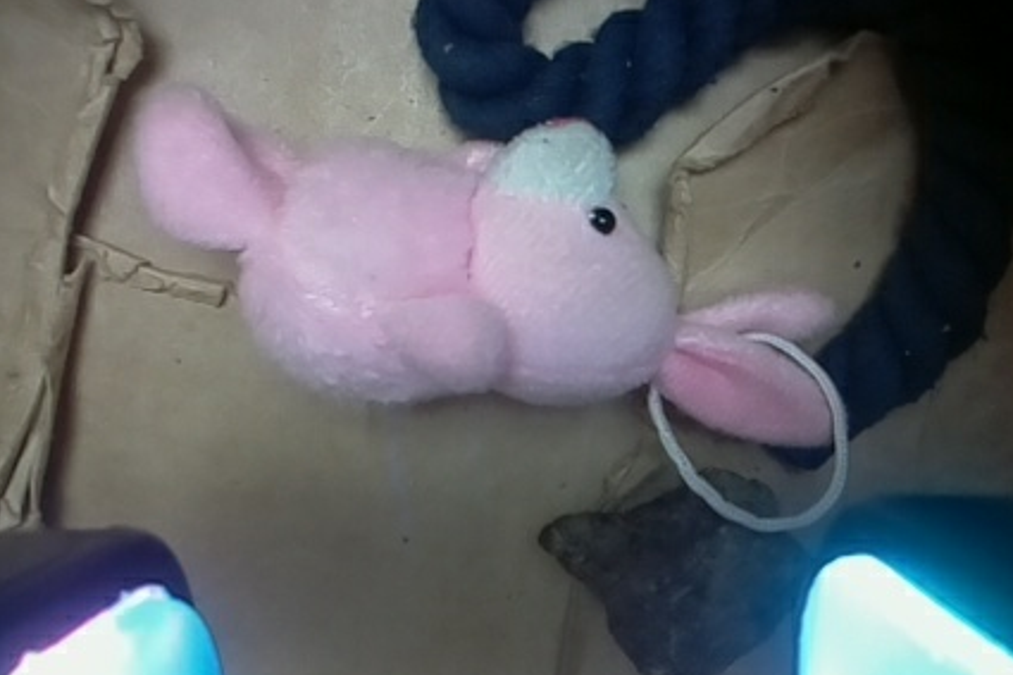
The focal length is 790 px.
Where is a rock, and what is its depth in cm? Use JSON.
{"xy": [675, 585], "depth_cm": 11.4}
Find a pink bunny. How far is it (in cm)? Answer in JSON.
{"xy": [437, 277], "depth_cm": 10.3}
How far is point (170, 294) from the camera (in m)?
0.135
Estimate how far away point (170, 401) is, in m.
0.137
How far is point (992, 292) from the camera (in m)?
0.121
